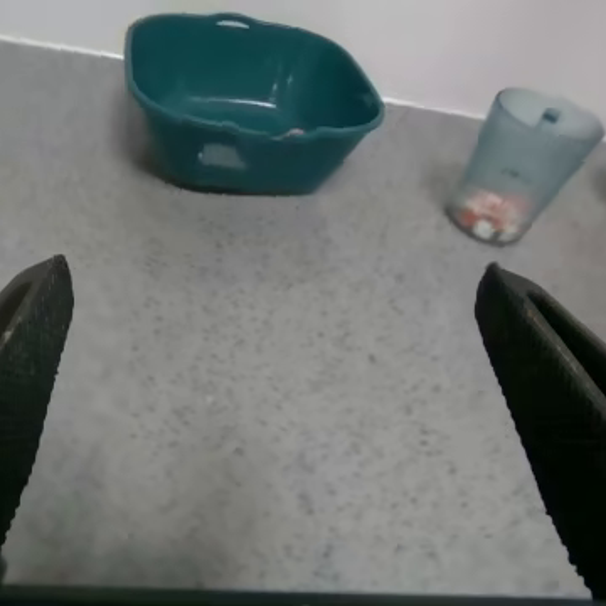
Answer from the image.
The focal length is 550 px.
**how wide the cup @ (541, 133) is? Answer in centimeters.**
I'd say 7.5cm.

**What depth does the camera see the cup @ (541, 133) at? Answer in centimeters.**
About 42.3cm.

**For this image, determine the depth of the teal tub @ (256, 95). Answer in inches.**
The teal tub @ (256, 95) sits about 22.2in away.

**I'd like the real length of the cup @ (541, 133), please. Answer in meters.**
Estimated 0.140m.

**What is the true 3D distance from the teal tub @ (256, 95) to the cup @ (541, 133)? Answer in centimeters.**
Just about 27.0cm.

